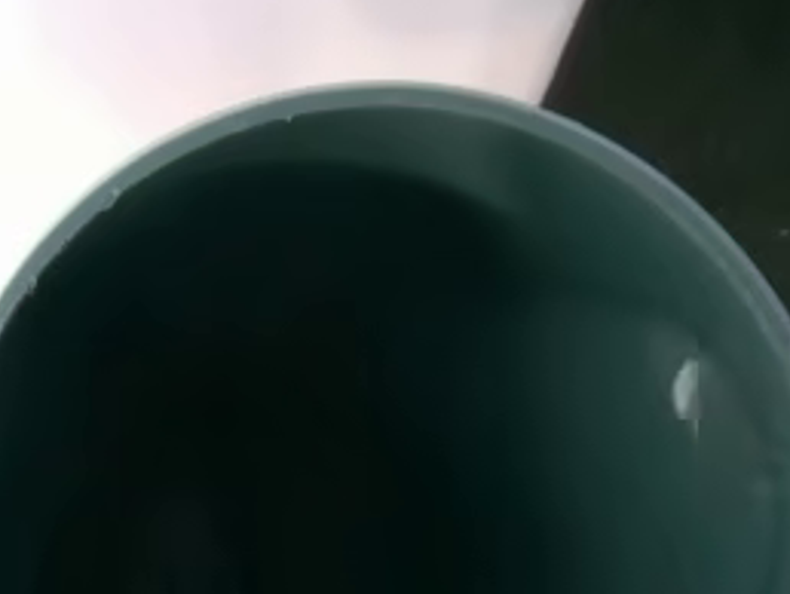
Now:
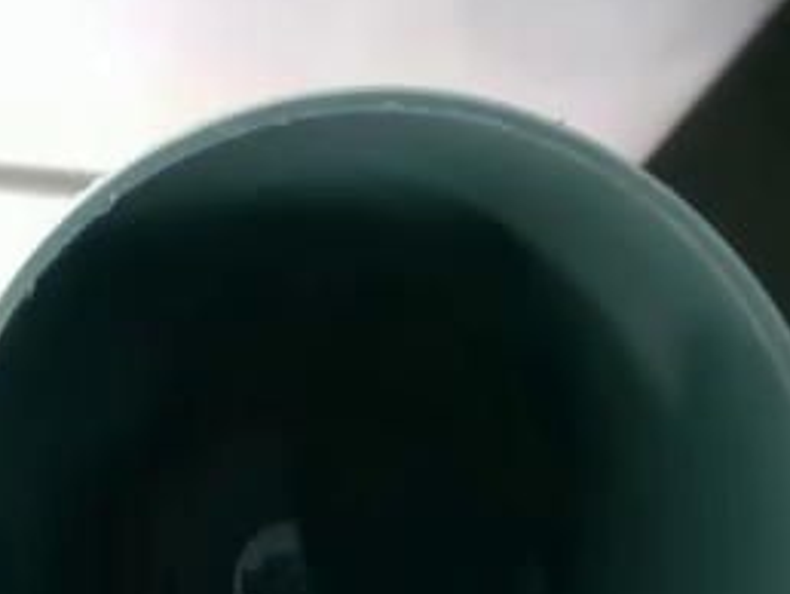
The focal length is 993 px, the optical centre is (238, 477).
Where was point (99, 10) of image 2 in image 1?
out of view
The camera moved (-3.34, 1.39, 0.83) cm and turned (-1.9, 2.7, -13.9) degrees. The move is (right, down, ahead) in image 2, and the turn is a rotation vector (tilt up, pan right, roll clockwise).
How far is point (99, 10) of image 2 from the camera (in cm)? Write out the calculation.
Same point in image 1: out of view, so can't triangulate
Depth ≈ 25.2 cm
